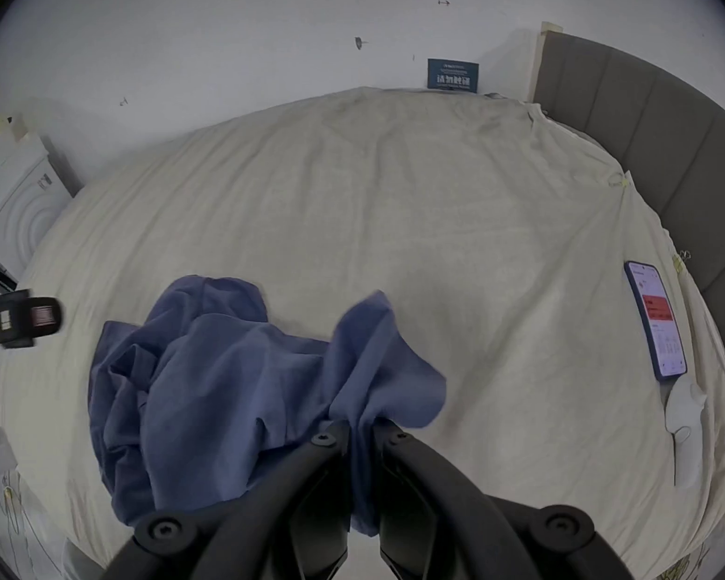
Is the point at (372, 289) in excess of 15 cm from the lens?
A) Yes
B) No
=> A
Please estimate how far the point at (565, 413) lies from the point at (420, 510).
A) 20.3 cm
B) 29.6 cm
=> A
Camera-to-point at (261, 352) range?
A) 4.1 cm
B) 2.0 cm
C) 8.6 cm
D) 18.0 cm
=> D
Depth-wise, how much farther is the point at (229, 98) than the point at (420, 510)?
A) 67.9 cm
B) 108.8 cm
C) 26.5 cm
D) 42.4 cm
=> A
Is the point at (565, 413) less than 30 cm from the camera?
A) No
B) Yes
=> B
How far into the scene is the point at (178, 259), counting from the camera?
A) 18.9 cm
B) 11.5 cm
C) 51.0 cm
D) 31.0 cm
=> D
